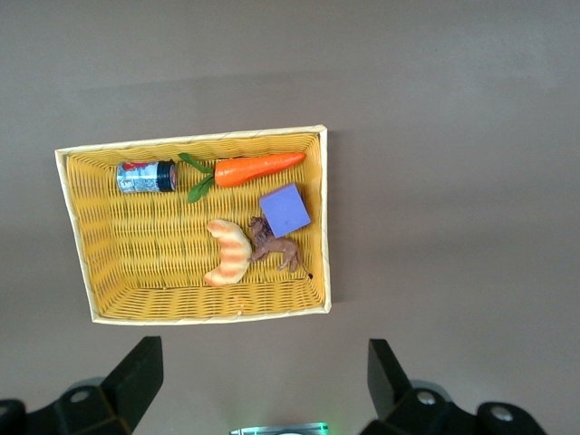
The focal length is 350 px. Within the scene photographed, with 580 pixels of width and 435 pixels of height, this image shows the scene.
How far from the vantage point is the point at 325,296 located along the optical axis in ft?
1.75

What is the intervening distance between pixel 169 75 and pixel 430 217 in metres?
0.48

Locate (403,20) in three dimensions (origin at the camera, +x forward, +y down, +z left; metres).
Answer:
(0.521, -0.298, -0.167)

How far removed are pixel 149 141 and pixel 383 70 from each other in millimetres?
363

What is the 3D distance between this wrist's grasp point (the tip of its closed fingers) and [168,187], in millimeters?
417

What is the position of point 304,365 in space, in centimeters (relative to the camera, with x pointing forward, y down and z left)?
(64.9, 27.3, -2.4)

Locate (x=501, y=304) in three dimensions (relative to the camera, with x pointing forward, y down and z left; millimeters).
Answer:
(625, 155, -377)

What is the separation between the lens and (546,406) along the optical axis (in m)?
0.67

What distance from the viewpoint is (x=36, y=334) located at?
0.63m

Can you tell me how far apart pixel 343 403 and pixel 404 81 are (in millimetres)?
588

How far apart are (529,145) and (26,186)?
82.4 cm

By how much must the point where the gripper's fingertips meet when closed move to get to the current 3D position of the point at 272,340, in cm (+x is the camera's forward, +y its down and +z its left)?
(47.3, 16.1, 2.5)

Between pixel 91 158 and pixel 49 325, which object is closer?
pixel 91 158

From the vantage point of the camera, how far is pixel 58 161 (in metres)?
0.49

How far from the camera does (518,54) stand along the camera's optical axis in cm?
53.3

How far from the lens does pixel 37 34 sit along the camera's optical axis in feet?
1.71

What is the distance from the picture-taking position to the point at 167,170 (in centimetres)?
52.3

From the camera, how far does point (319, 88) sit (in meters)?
0.54

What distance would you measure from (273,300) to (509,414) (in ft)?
1.61

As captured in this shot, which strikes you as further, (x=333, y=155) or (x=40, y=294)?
(x=40, y=294)

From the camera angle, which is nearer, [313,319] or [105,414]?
[105,414]

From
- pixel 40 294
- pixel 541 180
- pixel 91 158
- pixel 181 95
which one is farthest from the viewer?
pixel 40 294

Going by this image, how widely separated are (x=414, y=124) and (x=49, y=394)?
2.679 ft

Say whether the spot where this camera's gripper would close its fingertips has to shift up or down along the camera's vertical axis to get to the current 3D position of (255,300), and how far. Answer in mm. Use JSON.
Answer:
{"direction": "down", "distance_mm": 73}

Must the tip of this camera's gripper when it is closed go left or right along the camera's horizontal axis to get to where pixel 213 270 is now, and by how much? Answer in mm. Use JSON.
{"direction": "left", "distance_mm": 120}

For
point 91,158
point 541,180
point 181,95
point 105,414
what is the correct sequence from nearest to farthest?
point 105,414 → point 91,158 → point 181,95 → point 541,180

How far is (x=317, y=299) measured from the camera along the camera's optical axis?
0.56 meters
